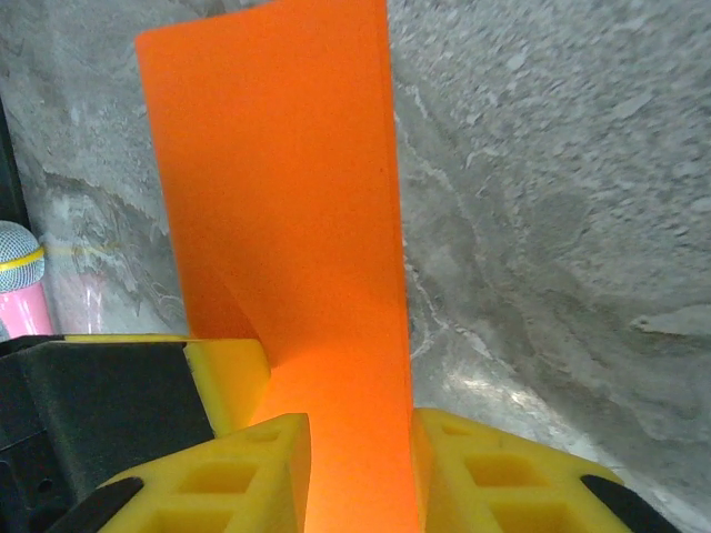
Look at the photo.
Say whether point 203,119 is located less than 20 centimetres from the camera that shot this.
yes
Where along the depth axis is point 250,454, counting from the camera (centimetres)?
7.1 centimetres from the camera.
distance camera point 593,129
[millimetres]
Somewhere near 79 millimetres.
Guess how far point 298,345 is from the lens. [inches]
5.8 inches or so.
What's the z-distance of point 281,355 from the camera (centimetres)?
Looks like 15.4 centimetres.
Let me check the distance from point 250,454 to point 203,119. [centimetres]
About 12.0 centimetres, straight-line.
